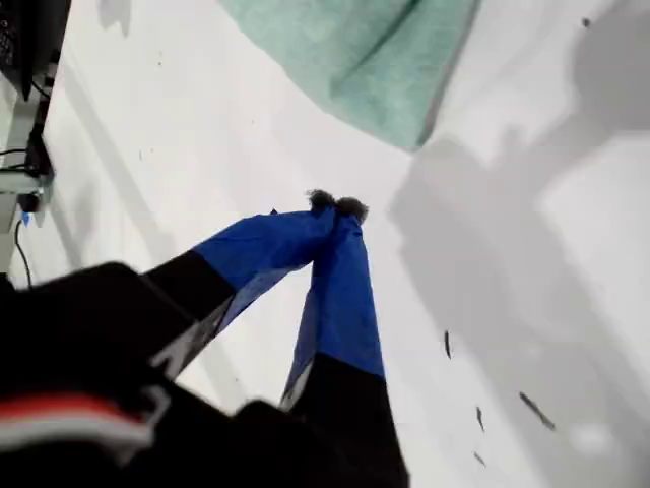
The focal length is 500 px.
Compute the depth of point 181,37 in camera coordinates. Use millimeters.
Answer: 354 millimeters
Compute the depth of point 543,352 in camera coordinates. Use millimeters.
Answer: 203 millimeters
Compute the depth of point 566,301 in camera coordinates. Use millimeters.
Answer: 195 millimeters
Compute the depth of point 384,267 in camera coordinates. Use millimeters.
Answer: 252 millimeters
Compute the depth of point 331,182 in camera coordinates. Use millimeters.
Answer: 270 millimeters
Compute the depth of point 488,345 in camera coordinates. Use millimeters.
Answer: 218 millimeters
